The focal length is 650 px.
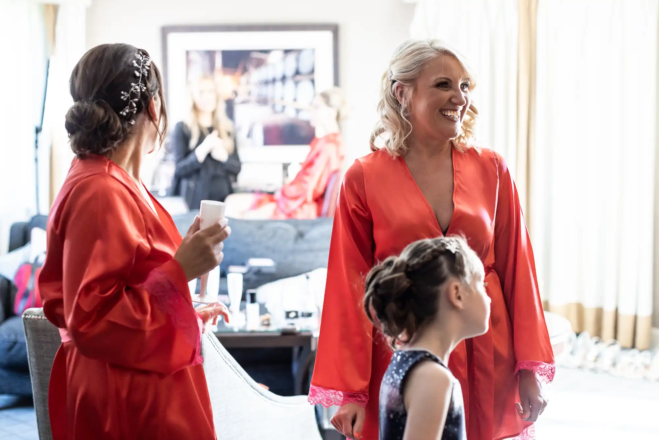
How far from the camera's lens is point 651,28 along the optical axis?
438cm

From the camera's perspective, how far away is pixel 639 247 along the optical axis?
448 cm

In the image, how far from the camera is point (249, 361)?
11.9 ft

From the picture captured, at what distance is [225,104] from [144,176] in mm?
825

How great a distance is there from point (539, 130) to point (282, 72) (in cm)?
197

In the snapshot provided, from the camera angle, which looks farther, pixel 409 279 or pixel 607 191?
pixel 607 191

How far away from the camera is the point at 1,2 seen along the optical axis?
4.56 meters

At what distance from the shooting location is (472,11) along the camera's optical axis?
4766 millimetres

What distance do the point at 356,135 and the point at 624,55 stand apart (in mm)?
1982

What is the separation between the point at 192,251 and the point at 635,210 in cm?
406

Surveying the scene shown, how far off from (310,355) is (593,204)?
8.83ft

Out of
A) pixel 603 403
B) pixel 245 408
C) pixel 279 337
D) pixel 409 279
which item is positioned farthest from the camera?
pixel 603 403

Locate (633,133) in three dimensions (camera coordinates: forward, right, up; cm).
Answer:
(446, 209, 60)

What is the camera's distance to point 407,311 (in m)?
1.17

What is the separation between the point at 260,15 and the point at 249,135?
0.94 meters

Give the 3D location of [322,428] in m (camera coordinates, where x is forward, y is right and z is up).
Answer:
(2.80, -0.03, -0.90)

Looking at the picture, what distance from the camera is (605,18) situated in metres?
4.51

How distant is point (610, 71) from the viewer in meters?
4.54

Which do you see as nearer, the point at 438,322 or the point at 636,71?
the point at 438,322

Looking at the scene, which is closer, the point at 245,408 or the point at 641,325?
the point at 245,408

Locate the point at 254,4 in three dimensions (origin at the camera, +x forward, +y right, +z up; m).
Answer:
(5.01, -0.58, 1.67)

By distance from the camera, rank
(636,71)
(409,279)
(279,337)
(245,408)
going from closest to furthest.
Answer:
(409,279), (245,408), (279,337), (636,71)

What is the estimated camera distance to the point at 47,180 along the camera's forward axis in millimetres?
4836
